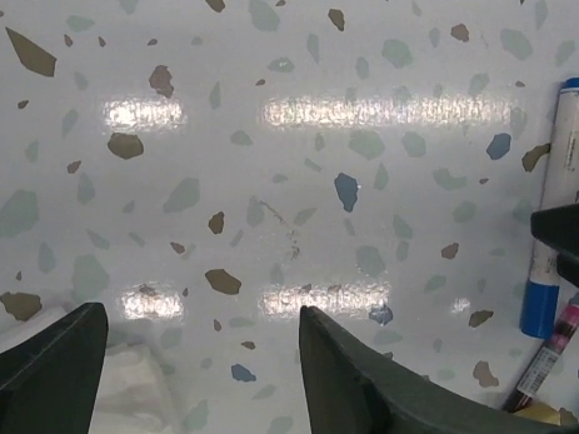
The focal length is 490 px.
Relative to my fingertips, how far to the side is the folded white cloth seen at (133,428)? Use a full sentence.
Measured left/right from the fingertips, the folded white cloth seen at (133,428) sits 4.2 cm to the left.

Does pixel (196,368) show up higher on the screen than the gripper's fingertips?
No.

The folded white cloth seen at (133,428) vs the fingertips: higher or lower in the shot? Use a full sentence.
In the shot, the folded white cloth seen at (133,428) appears lower than the fingertips.

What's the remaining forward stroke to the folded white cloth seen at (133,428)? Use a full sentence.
In the gripper's forward direction, the gap from the tips to the folded white cloth seen at (133,428) measures 1.3 cm.

